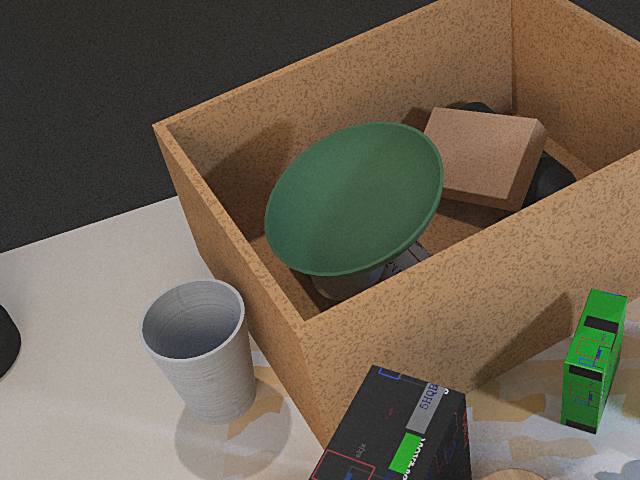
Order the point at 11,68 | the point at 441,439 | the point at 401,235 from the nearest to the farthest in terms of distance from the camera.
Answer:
the point at 441,439 → the point at 401,235 → the point at 11,68

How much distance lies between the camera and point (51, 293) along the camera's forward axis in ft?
2.979

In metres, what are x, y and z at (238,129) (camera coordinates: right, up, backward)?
(-0.078, 0.105, -0.832)

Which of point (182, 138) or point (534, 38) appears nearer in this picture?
point (182, 138)

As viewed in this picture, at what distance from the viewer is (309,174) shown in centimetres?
76.8

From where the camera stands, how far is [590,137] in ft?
2.888

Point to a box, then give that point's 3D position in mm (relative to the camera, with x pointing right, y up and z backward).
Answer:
(593,360), at (201, -89, -643)

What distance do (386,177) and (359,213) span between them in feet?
0.134

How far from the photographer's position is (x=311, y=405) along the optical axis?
26.58 inches

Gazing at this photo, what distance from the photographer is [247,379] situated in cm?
73.8

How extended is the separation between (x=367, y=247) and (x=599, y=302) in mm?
187

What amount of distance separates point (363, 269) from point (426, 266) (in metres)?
0.060

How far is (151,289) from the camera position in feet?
2.915

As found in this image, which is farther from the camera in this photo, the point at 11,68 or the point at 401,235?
the point at 11,68

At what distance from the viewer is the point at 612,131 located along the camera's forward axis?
0.842 metres

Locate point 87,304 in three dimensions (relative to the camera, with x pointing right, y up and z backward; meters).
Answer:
(-0.236, -0.065, -0.888)

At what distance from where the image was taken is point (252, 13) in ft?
9.366

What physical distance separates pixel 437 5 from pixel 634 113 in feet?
0.708
